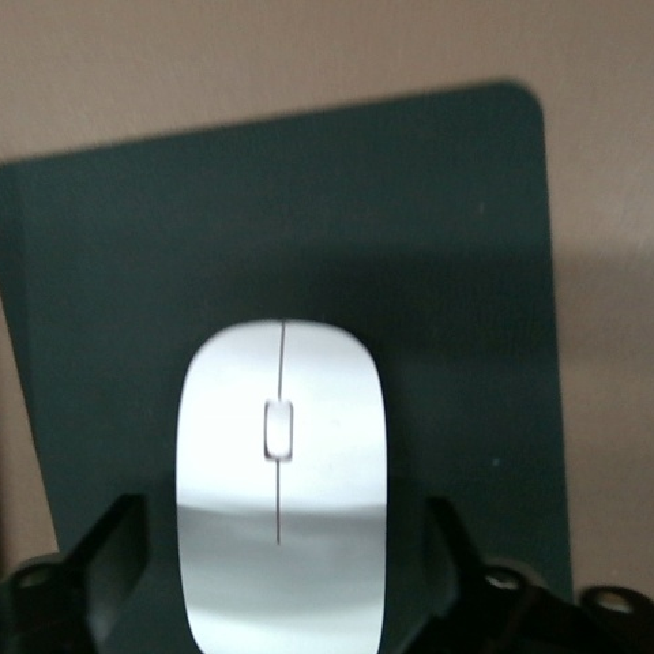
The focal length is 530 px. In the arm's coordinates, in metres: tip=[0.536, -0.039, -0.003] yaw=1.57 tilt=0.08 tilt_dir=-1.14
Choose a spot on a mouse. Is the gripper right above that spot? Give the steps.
Mouse: at (281, 466)
Spot straight below the gripper: (284, 532)
Offset right in the image ≈ 0.003 m
Offset up in the image ≈ 0.030 m
Image right, in the arm's axes = (cos(yaw), sin(yaw)) = (cos(1.57), sin(1.57)) = (0.001, 1.000)
Image up, in the arm's axes = (-sin(yaw), cos(yaw)) = (-1.000, 0.001)
Move = offset right × image right + offset up × image up = 0.003 × (0.001, 1.000) + 0.030 × (-1.000, 0.001) = (-0.030, 0.003) m
Target = tip + move = (0.536, -0.039) + (-0.030, 0.003) = (0.506, -0.036) m
Distance to move = √((-0.030)² + 0.003²) = 0.030 m
Lined up (within 0.02 m)? 0.030 ≥ 0.02, so no
